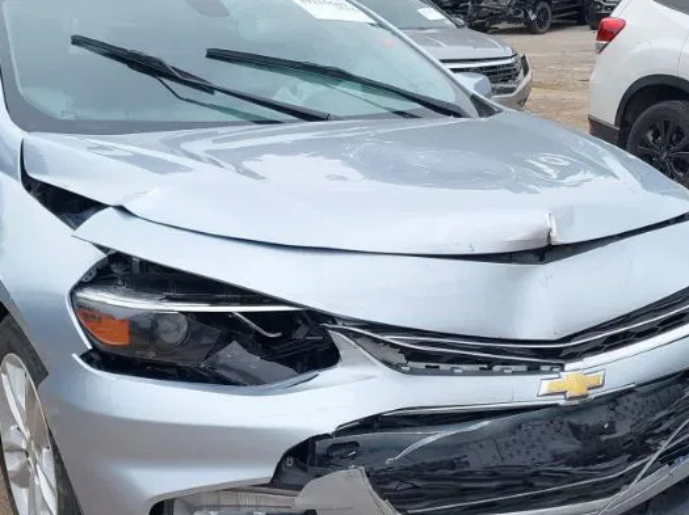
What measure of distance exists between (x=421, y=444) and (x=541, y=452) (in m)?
0.29

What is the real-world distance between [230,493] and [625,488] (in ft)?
3.12

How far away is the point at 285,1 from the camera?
4.50 m

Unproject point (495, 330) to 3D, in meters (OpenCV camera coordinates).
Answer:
(0.34, 0.17, 2.66)

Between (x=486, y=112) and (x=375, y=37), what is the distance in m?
0.56

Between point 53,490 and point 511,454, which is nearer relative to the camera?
point 511,454

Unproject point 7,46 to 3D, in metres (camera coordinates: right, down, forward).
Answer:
(-1.08, -0.68, 3.87)

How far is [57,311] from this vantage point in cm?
289

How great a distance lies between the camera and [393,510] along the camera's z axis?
2.58 metres

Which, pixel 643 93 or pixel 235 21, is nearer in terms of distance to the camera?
pixel 235 21

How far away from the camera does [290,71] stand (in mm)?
4102

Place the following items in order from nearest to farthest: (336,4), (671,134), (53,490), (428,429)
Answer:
(428,429) → (53,490) → (336,4) → (671,134)

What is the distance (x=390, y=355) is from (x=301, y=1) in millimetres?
2277

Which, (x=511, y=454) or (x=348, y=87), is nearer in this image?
(x=511, y=454)

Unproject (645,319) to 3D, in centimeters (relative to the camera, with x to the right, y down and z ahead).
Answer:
(74, 15, 289)

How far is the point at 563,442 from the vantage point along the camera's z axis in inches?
105

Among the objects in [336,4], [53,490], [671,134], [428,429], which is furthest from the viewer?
[671,134]

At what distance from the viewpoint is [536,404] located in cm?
266

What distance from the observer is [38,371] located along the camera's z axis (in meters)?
3.00

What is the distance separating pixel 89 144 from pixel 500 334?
1.37 m

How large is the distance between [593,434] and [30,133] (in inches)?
71.7

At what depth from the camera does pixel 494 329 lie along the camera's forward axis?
2.67 m

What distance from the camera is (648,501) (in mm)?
3014
